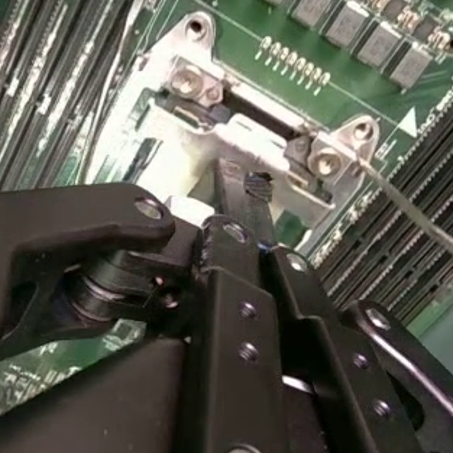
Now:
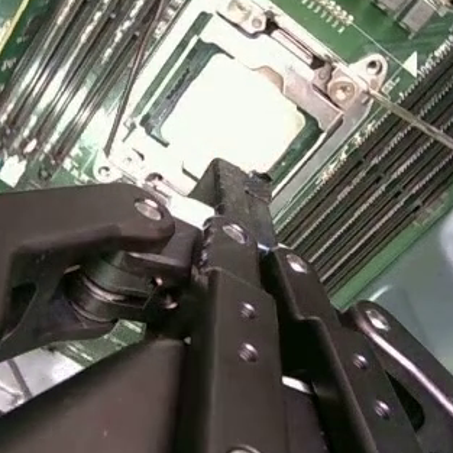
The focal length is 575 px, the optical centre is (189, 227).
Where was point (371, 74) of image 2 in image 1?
[360, 139]
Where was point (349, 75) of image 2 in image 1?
[333, 146]
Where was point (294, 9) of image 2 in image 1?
[256, 72]
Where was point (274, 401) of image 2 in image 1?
on the gripper
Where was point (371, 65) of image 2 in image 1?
[359, 128]
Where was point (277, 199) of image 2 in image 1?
hidden
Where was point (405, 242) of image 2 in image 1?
[424, 323]
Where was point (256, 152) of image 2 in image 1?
hidden
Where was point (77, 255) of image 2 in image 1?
on the gripper
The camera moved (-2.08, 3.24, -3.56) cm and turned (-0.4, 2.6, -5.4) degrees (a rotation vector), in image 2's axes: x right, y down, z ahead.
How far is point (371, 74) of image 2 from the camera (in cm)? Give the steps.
Match in image 1: (360, 139)
Lens distortion: small
With the camera's turn undone = (360, 139) rotated by (0.4, -2.6, 5.4) degrees = (340, 151)
Disparity in y = 151 - 74 = 77 px
Pixels from centre = 151 - 227 = -76 px
Depth = (focal length * move down - pixels from centre * move ahead) / disparity = (575 * 3.24 - (-76) * (-3.56)) / 77 = (1863 - 270.56) / 77 = 1592.44 / 77 = 20.7 cm
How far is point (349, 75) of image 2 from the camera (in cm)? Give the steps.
Match in image 1: (333, 146)
Lens distortion: small
With the camera's turn undone = (333, 146) rotated by (0.4, -2.6, 5.4) degrees = (313, 155)
Disparity in y = 155 - 75 = 80 px
Pixels from centre = 155 - 227 = -72 px
Depth = (focal length * move down - pixels from centre * move ahead) / disparity = (575 * 3.24 - (-72) * (-3.56)) / 80 = (1863 - 256.32) / 80 = 1606.68 / 80 = 20.1 cm
